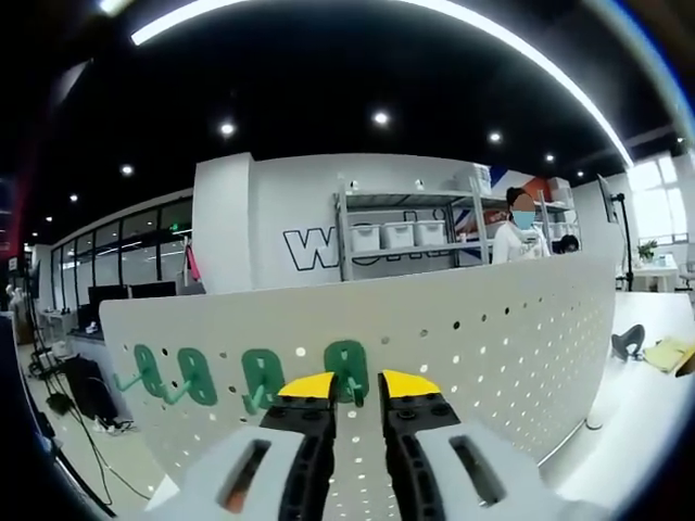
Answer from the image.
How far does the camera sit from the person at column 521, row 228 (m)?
1.21 m
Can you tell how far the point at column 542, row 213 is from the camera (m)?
2.46 m
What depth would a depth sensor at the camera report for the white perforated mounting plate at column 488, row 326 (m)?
0.15 m
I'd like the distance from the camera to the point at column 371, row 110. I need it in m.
2.25 m
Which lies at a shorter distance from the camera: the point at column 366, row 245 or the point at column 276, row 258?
the point at column 366, row 245
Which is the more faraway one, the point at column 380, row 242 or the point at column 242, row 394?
the point at column 380, row 242
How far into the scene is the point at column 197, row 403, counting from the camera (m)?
0.11 m
